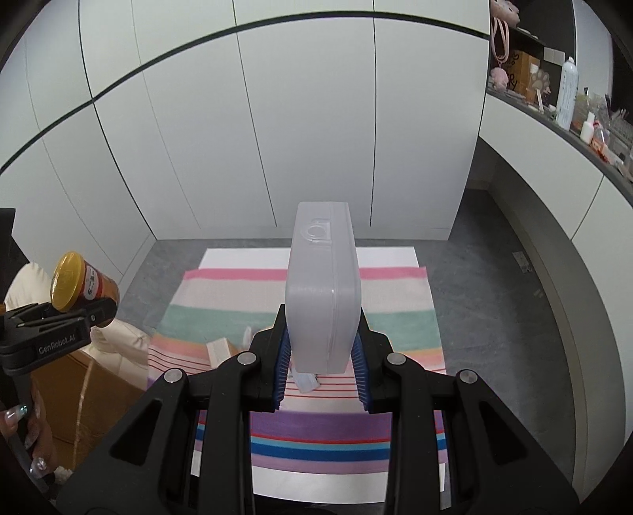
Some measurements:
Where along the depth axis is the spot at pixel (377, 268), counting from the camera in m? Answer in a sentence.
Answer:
The camera is separated from the spot at pixel (377, 268) by 0.537 meters.
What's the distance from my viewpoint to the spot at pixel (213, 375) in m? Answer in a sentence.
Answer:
The distance between the camera and the spot at pixel (213, 375) comes out to 0.070 meters.
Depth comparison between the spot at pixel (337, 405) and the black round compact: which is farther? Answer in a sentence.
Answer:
This photo doesn't show any black round compact.
